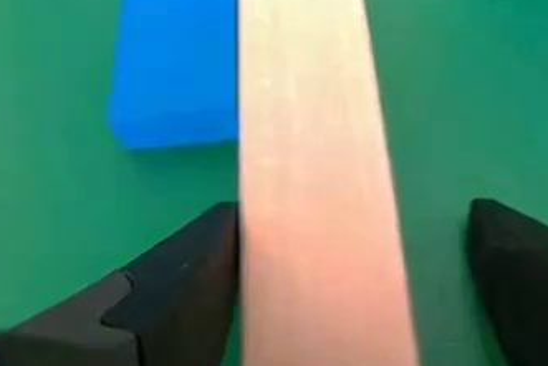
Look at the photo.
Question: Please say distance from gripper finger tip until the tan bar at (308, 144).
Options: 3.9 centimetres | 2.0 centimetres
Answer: 2.0 centimetres

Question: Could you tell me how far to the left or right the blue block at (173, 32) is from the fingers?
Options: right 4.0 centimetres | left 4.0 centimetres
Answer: left 4.0 centimetres

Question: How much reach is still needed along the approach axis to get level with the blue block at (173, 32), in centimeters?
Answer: 2.7 centimetres

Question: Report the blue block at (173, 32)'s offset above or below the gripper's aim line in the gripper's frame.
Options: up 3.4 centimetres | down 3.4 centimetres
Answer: up 3.4 centimetres

